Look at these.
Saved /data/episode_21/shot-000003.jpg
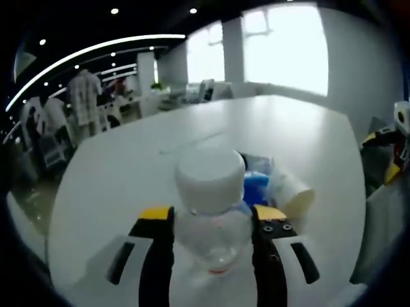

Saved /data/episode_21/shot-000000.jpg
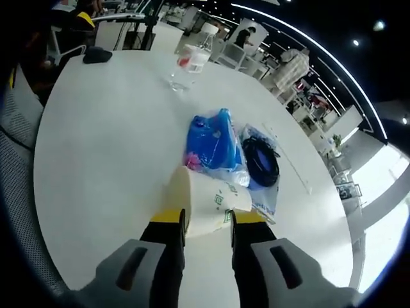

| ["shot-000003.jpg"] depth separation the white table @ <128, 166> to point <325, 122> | 31.3 centimetres. |
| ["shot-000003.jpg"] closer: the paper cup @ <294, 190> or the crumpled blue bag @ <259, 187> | The paper cup. |
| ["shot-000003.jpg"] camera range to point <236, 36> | 213.1 centimetres. |
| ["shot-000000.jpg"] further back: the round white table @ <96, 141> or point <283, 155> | Point <283, 155>. |
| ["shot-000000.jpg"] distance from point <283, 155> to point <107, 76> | 53.0 centimetres. |
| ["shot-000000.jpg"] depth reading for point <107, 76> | 21.8 centimetres. |
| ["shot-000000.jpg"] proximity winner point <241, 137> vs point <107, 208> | Point <107, 208>. |
